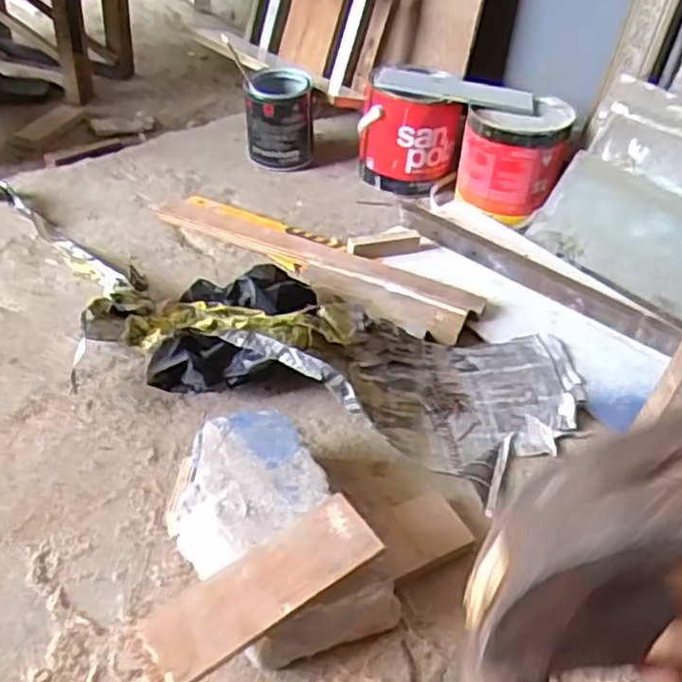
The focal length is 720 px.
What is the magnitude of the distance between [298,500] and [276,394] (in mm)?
201

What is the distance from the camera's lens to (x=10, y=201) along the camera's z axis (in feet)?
3.185

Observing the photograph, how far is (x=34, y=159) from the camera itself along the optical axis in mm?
1111

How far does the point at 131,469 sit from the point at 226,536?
0.546ft

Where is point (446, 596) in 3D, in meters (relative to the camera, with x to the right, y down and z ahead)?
(0.090, 0.218, 0.612)

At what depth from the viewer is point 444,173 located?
112.9cm

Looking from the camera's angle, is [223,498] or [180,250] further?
[180,250]

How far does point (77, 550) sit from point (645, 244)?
0.786 meters

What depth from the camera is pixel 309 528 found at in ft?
1.767

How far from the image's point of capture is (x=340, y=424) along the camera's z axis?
746 mm

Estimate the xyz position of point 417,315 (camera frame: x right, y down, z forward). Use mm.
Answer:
(93, -31, 863)

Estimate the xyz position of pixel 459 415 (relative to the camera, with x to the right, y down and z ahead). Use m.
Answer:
(0.130, 0.081, 0.779)

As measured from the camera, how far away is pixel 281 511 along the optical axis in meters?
0.573

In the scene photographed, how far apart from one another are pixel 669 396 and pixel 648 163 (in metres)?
0.429

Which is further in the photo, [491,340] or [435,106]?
[435,106]

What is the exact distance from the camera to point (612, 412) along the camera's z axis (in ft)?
2.636

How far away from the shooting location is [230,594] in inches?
20.12

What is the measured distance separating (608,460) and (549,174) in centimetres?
94.5

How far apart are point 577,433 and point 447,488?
17.2 cm

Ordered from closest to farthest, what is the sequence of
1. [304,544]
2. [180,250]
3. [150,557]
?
[304,544] → [150,557] → [180,250]

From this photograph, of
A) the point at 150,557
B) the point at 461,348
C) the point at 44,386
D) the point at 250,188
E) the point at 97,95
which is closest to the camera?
the point at 150,557

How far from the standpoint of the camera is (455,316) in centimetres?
86.8
